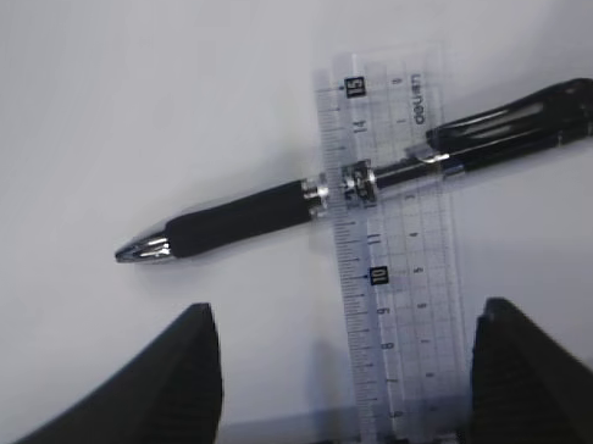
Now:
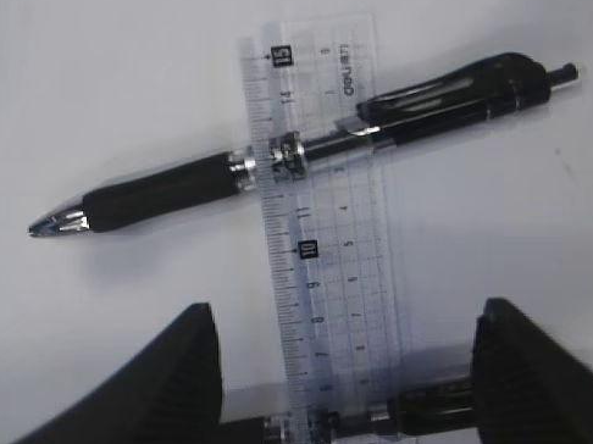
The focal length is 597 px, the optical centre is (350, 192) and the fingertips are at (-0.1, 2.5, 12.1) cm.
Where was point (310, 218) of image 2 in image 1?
[381, 244]
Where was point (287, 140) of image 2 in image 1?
[358, 168]
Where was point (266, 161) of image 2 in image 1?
[339, 189]
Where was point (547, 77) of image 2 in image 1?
out of view
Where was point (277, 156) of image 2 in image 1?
[349, 184]
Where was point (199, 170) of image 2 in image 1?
[274, 197]
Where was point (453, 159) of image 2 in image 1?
[522, 185]
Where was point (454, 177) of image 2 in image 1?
[524, 203]
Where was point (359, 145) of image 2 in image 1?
[429, 172]
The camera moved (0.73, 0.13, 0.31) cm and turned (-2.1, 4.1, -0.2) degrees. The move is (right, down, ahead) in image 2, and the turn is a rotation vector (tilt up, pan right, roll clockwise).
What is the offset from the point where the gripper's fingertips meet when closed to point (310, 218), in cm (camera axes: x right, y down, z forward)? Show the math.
Same point in image 1: (381, 244)
Lens distortion: small
Without the rotation = (381, 244) rotated by (2.1, -4.1, 0.2) degrees = (338, 222)
Parallax in x = 338 − 310 = 28 px
Pixels from centre = 338 − 350 = -12 px
Depth = (focal length × move right − pixels from centre × move ahead) ÷ parallax = (597 × 0.73 − (-12) × 0.31) ÷ 28 = (435.81 − (-3.72)) ÷ 28 = 439.53 ÷ 28 = 15.7 cm
Right of the camera = (x − centre x) × depth ÷ focal length = (310 − 350) × 15.7 ÷ 597 = -1.1 cm
Down from the camera = (y − centre y) × depth ÷ focal length = (218 − 192) × 15.7 ÷ 597 = 0.7 cm
Offset = (right, down, depth) − fingertips = (-1.1, 0.7, 15.7) − (-0.1, 2.5, 12.1) = (-1.0, -1.8, 3.6) cm
If I closed now, would that point be between the fingertips? no
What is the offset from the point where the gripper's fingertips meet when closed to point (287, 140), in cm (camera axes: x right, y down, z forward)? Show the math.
Same point in image 1: (358, 168)
Lens distortion: small
Without the rotation = (358, 168) rotated by (2.1, -4.1, 0.2) degrees = (315, 146)
Parallax in x = 315 − 287 = 28 px
Pixels from centre = 315 − 350 = -35 px
Depth = (focal length × move right − pixels from centre × move ahead) ÷ parallax = (597 × 0.73 − (-35) × 0.31) ÷ 28 = (435.81 − (-10.85)) ÷ 28 = 446.66 ÷ 28 = 16.0 cm
Right of the camera = (x − centre x) × depth ÷ focal length = (287 − 350) × 16.0 ÷ 597 = -1.7 cm
Down from the camera = (y − centre y) × depth ÷ focal length = (140 − 192) × 16.0 ÷ 597 = -1.4 cm
Offset = (right, down, depth) − fingertips = (-1.7, -1.4, 16.0) − (-0.1, 2.5, 12.1) = (-1.6, -3.9, 3.9) cm
If I closed now, would that point be between the fingertips? no
